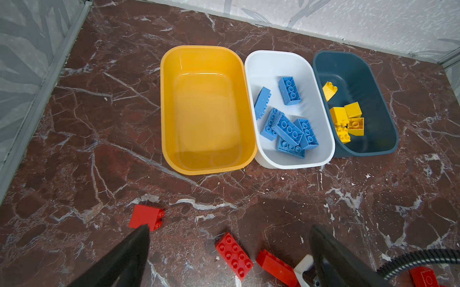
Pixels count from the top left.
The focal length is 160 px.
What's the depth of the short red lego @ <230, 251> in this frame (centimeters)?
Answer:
I'd estimate 27.2 cm.
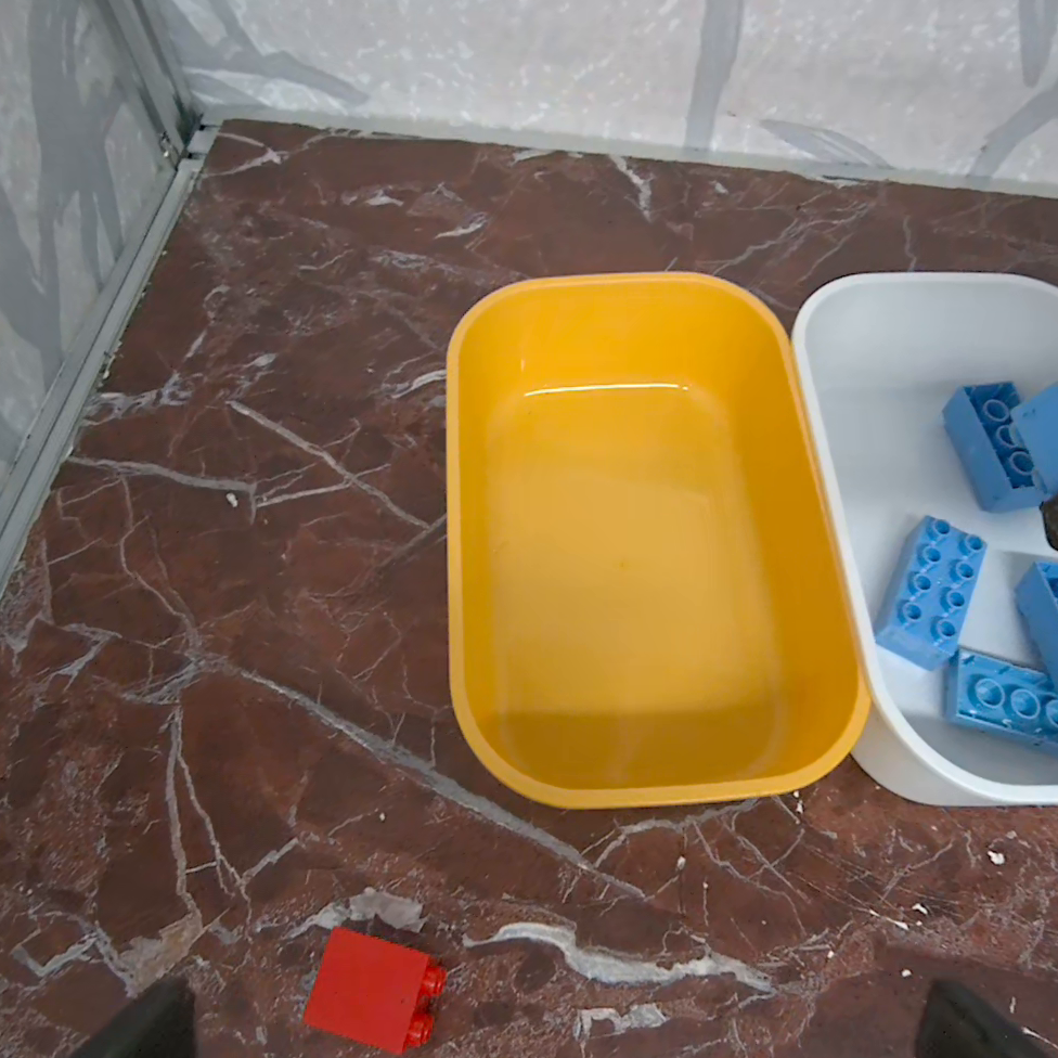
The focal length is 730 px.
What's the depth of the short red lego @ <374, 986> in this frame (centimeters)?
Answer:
I'd estimate 26.7 cm.
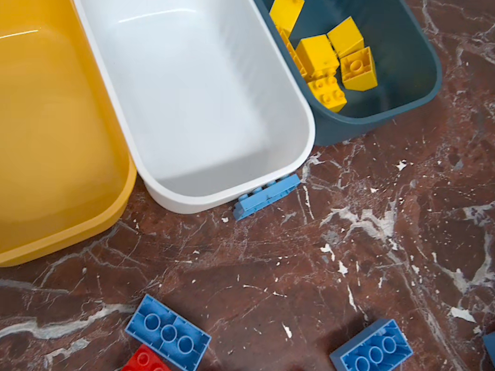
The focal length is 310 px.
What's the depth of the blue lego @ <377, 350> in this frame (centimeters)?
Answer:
I'd estimate 27.9 cm.
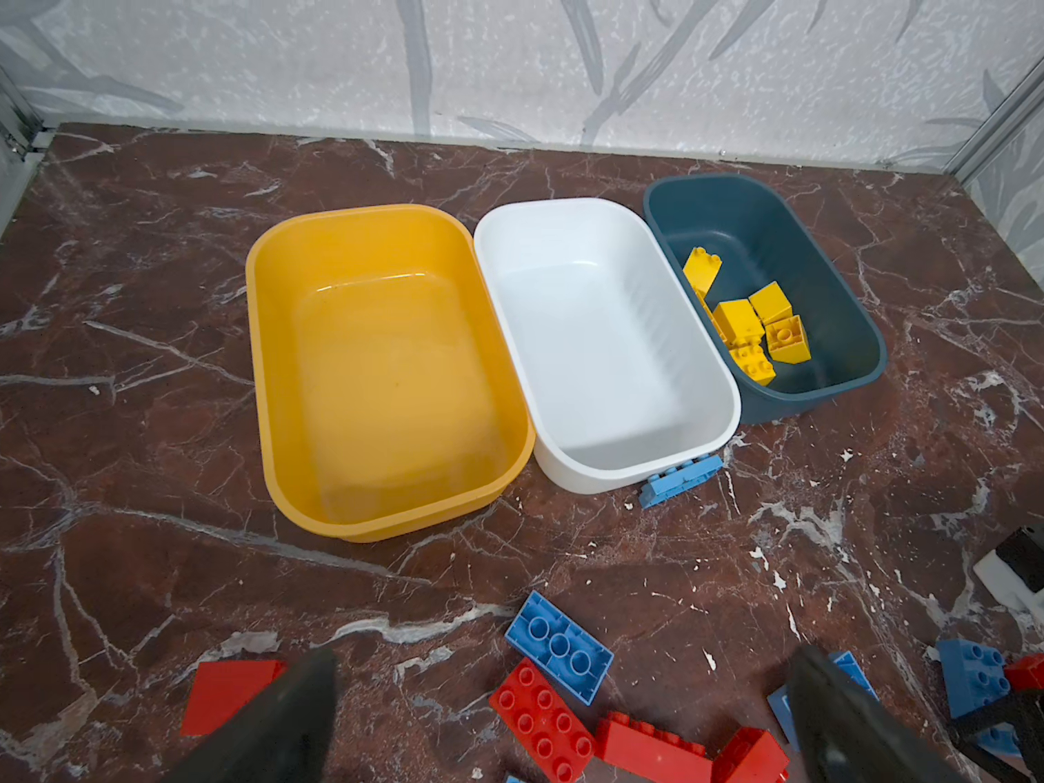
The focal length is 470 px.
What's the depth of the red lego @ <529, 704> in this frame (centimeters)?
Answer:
I'd estimate 27.7 cm.
